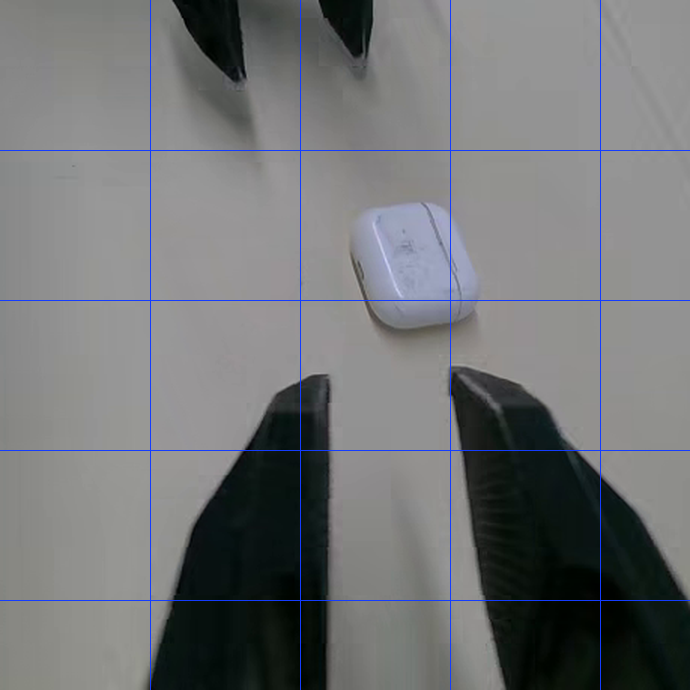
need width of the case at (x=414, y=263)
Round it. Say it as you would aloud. Four centimetres
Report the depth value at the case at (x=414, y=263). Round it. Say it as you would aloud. Twenty-one centimetres
